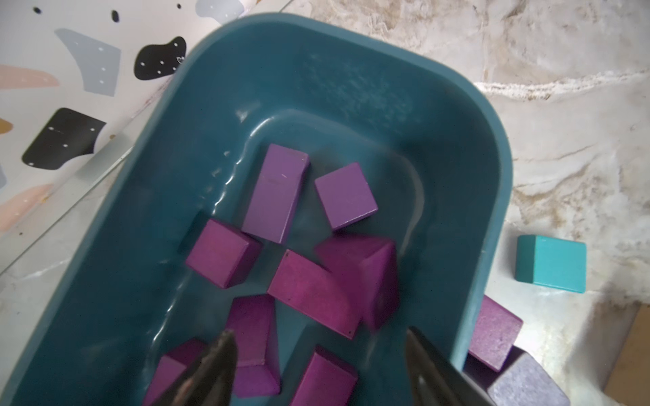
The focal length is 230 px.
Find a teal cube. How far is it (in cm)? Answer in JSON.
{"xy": [551, 260], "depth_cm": 13.7}
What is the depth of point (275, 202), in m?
0.144
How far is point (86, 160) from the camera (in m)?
0.196
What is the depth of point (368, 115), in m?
0.147
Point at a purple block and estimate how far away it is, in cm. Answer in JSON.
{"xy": [272, 207], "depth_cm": 14.4}
